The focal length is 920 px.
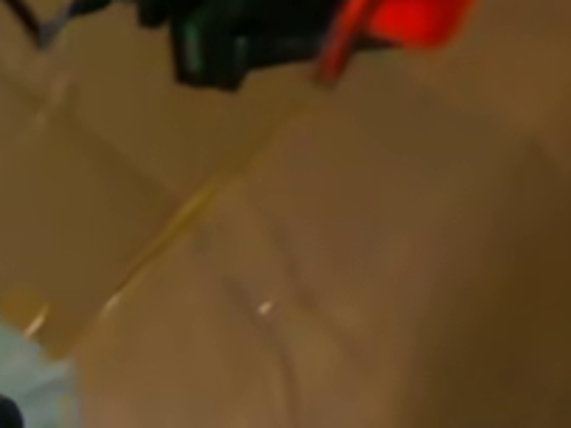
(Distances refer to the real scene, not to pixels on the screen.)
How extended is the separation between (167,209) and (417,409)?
1.665 ft

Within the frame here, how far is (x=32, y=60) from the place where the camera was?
3.046 feet

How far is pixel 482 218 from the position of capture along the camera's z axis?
61.7 cm

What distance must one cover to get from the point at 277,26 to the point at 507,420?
10.60 inches

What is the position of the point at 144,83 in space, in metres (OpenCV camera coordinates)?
(-0.136, -0.133, 0.954)

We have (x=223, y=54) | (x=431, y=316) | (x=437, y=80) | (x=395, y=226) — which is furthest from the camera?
(x=437, y=80)

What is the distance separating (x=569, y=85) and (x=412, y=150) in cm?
15.5

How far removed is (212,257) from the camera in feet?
2.978

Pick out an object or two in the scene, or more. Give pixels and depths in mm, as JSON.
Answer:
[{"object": "wood table", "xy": [507, 280], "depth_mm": 558}]

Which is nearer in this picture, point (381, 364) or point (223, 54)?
point (223, 54)

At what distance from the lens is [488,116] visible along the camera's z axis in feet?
2.253

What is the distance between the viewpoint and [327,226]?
77.0 cm

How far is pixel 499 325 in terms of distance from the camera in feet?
1.775

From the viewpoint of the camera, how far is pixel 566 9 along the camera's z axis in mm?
690

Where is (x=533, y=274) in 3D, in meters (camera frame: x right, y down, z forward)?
(0.150, 0.037, 0.541)

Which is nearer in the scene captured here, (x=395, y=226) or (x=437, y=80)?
(x=395, y=226)

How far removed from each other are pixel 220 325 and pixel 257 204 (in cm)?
14.3

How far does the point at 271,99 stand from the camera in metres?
0.981
